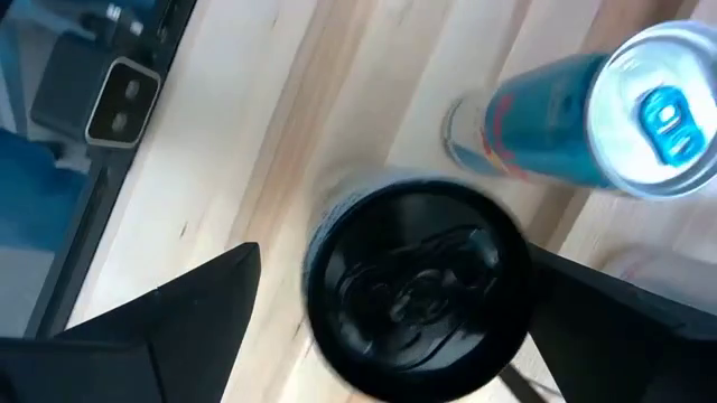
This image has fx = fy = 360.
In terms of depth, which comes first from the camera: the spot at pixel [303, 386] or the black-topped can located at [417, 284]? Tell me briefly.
Looks like the black-topped can located at [417, 284].
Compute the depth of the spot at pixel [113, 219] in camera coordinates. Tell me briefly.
21.7 centimetres.
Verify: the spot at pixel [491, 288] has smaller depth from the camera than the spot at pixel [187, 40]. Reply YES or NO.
YES
